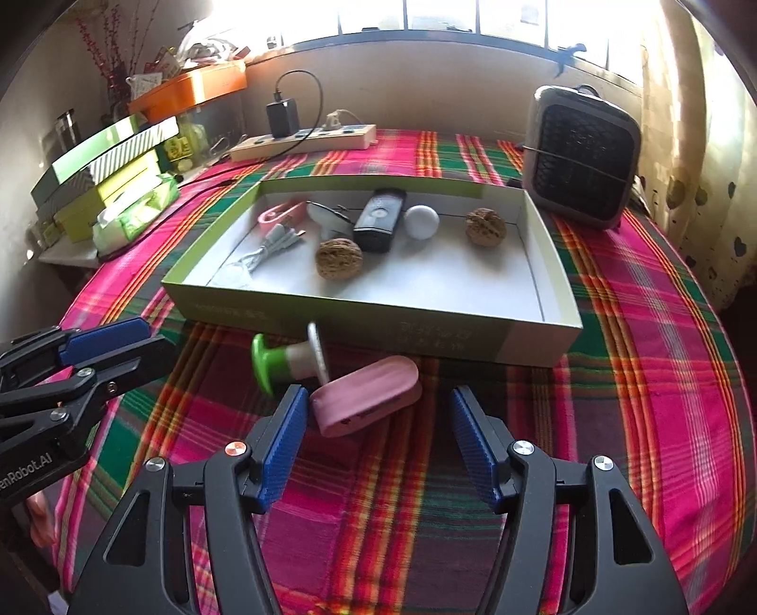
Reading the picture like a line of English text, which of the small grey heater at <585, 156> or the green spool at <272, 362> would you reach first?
the green spool
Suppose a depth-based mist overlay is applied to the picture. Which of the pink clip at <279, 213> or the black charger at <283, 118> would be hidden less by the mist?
the pink clip
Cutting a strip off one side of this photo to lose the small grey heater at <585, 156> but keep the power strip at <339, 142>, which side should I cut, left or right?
right
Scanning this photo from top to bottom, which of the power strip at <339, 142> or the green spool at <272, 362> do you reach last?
the green spool
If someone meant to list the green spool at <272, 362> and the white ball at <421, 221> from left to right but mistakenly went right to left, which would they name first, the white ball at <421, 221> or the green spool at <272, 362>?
the white ball
